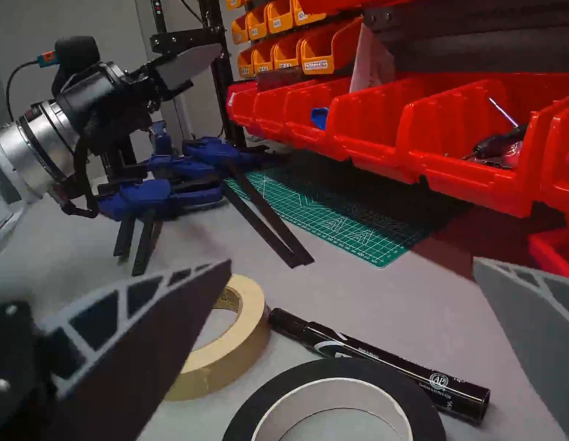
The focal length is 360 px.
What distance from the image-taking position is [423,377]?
0.663ft

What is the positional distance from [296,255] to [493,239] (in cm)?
20.3

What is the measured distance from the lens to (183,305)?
9.5 centimetres

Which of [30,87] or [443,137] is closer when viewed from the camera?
[443,137]

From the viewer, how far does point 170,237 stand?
1.620ft

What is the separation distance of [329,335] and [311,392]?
0.155ft

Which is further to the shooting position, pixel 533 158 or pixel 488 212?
pixel 488 212

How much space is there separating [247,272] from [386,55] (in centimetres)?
31.7

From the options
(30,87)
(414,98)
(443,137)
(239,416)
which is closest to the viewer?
(239,416)

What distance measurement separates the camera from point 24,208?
34.7 cm

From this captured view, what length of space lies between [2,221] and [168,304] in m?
0.343

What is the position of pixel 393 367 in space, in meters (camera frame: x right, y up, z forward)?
(0.064, -0.090, 0.215)

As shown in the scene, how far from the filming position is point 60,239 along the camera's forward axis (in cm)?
55.3

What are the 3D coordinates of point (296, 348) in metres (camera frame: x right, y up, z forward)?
(0.008, -0.094, 0.273)

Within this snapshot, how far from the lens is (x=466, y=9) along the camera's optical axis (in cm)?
34.0

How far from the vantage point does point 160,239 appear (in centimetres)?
49.2

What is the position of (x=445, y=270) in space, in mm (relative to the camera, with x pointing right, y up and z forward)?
(142, -48, 309)

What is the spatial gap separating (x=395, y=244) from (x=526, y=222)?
0.485 feet

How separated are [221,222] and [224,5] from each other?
1.345 m

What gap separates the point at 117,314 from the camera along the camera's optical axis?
0.085m

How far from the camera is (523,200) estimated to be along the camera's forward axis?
0.626ft

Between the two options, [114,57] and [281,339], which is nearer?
[281,339]

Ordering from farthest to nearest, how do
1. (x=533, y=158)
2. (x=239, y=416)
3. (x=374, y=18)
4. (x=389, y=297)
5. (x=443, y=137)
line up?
(x=374, y=18) > (x=389, y=297) > (x=443, y=137) > (x=239, y=416) > (x=533, y=158)
